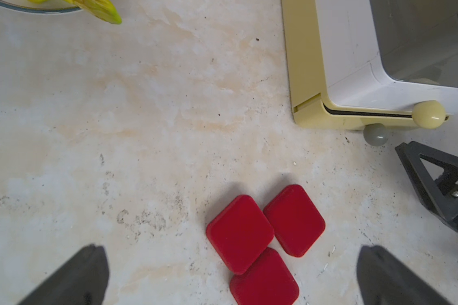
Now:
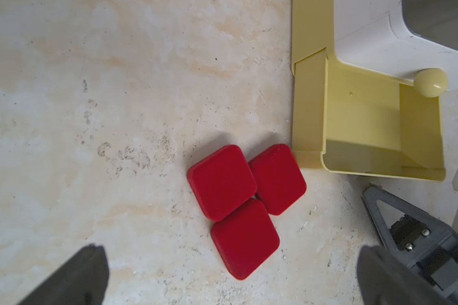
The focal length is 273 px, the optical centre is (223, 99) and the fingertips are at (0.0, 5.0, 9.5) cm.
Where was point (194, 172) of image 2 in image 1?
[212, 226]
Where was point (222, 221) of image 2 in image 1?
[243, 273]
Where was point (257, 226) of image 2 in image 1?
[275, 275]
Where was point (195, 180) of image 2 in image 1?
[212, 234]
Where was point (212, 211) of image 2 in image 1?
[233, 263]
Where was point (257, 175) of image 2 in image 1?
[273, 220]
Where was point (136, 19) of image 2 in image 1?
[143, 91]
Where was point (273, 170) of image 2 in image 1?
[289, 212]
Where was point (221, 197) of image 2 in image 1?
[239, 249]
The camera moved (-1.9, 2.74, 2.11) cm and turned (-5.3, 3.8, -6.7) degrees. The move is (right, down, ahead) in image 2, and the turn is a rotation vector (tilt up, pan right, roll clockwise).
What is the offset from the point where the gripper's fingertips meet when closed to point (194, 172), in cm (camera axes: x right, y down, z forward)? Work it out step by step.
In image 1: (212, 226)
Lens distortion: small, but non-square pixels can throw off triangulation
Depth by eye ≈ 25.8 cm
Right of the camera ≈ -2.8 cm
Down from the camera ≈ 6.5 cm
From the fingertips = (right, down, depth) - fingertips = (-2.8, 6.5, 25.8) - (0.0, 5.0, 9.5) = (-2.8, 1.5, 16.3) cm
Between the fingers? no
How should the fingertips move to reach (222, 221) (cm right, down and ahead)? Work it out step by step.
In image 1: (243, 273)
Lens distortion: small, but non-square pixels can throw off triangulation
Depth by eye ≈ 26.6 cm
Right of the camera ≈ -0.2 cm
Down from the camera ≈ 11.1 cm
From the fingertips = (right, down, depth) - fingertips = (-0.2, 11.1, 26.6) - (0.0, 5.0, 9.5) = (-0.2, 6.1, 17.1) cm
Between the fingers? no
